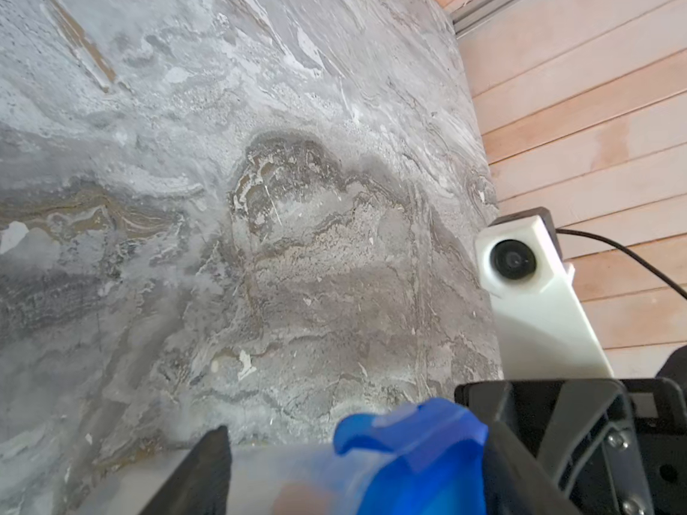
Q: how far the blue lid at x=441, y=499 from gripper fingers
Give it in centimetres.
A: approximately 2.3 cm
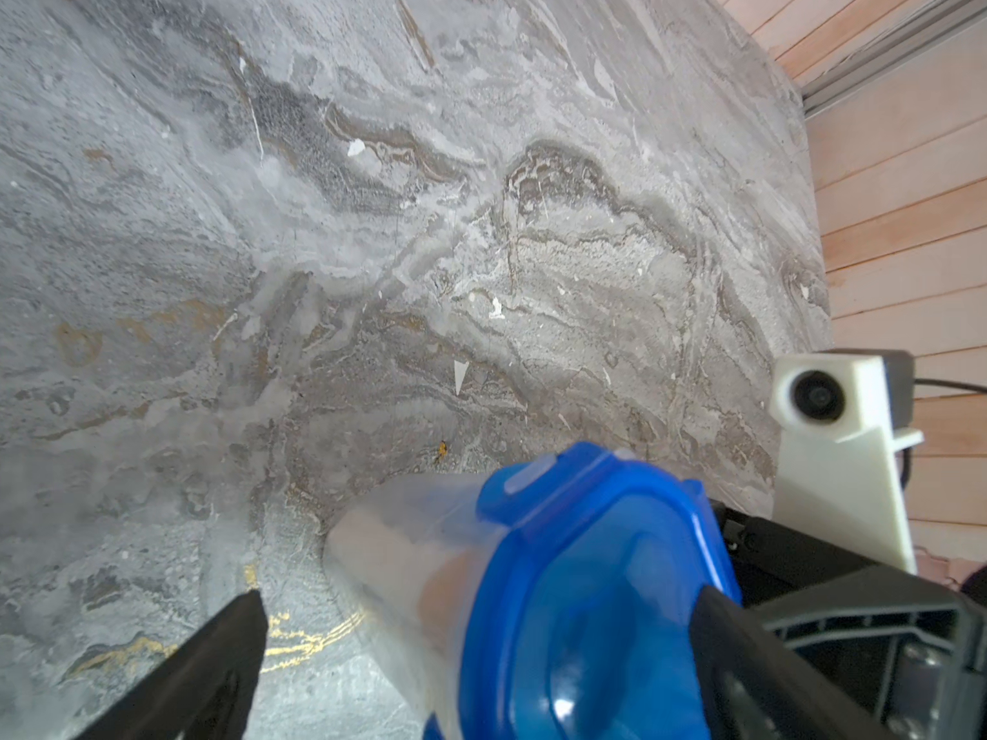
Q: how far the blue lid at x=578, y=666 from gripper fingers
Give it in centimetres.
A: approximately 3.1 cm
